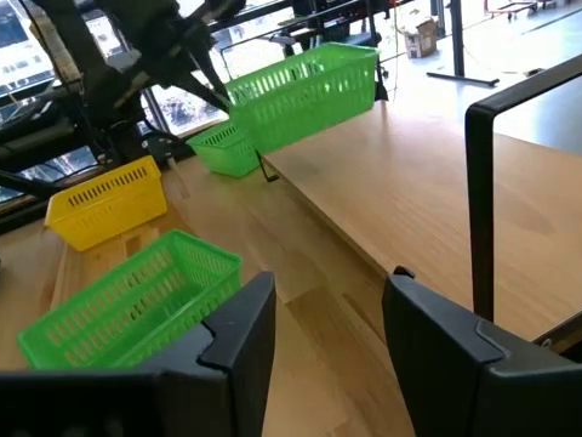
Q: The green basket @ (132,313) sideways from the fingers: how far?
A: left by 15.6 cm
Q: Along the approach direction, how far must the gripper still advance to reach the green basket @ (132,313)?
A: 20.4 cm
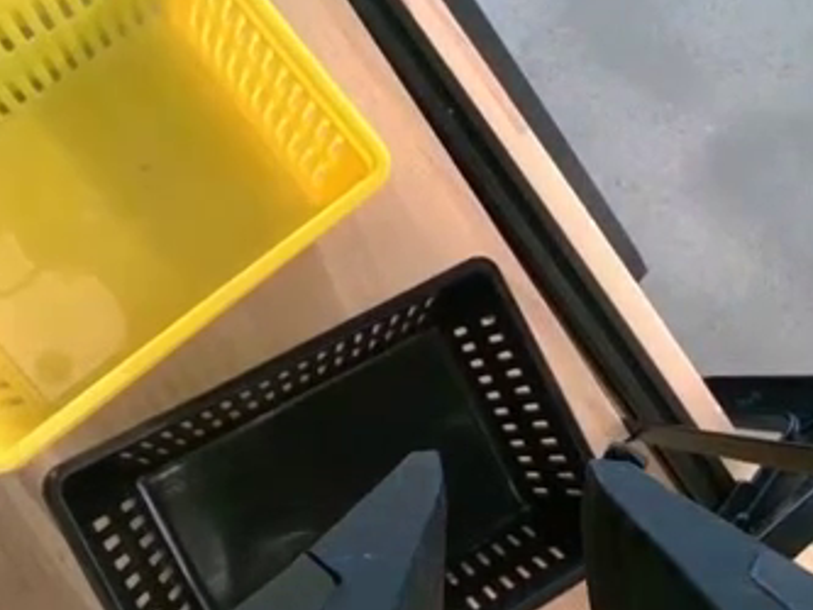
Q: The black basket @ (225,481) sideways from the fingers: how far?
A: left by 9.4 cm
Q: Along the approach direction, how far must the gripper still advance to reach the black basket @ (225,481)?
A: 17.1 cm
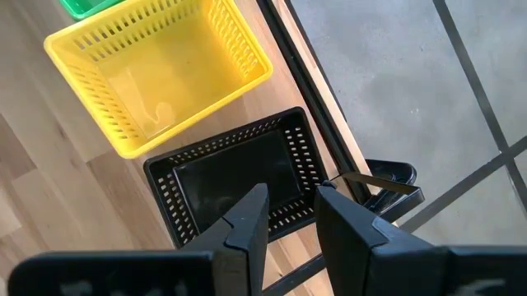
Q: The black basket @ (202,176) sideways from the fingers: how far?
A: left by 8.5 cm
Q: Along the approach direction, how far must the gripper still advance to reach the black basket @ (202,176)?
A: 17.7 cm
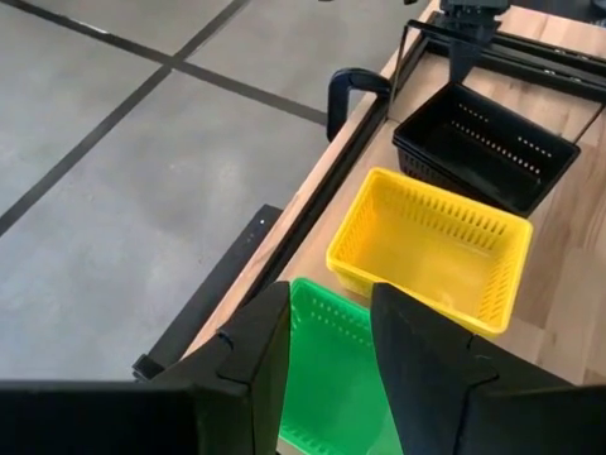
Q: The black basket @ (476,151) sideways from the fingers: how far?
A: right by 19.8 cm
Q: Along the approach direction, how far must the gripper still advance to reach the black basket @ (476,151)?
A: 39.3 cm
